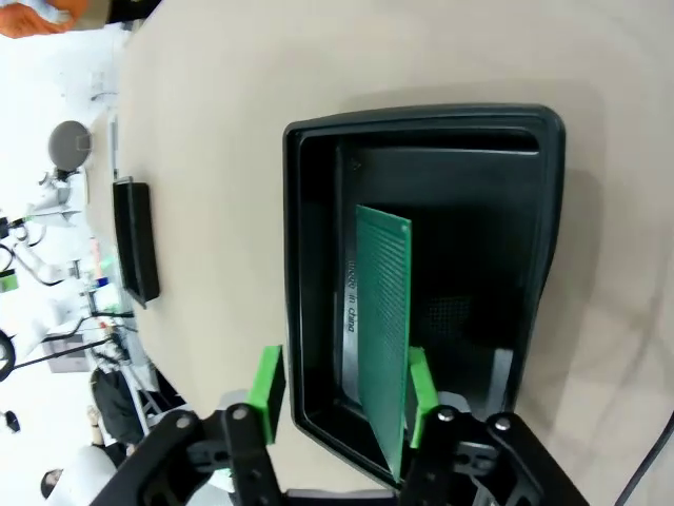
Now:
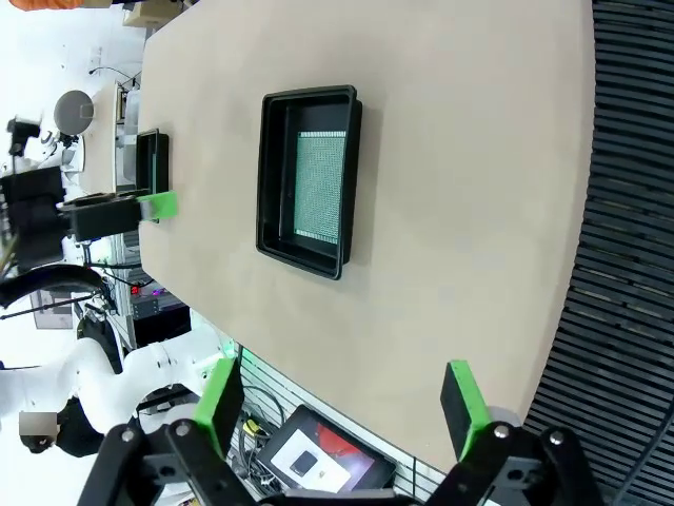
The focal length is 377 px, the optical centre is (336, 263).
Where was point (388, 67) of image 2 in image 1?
[606, 61]
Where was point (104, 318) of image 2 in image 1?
[118, 369]
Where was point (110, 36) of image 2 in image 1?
[111, 59]
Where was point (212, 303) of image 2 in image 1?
hidden
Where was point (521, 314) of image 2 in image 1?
out of view
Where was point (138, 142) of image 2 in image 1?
[115, 192]
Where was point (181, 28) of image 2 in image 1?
[155, 29]
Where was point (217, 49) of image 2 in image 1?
[199, 47]
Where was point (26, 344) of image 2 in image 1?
[42, 388]
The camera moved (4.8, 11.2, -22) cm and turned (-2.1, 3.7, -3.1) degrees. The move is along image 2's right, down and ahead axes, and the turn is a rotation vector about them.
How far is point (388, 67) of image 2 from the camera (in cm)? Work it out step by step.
In image 1: (606, 61)
Lens distortion: too large to triangulate
Depth ≈ 32.1 cm
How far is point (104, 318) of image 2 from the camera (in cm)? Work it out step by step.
In image 1: (118, 369)
Lens distortion: too large to triangulate
Depth ≈ 179.6 cm
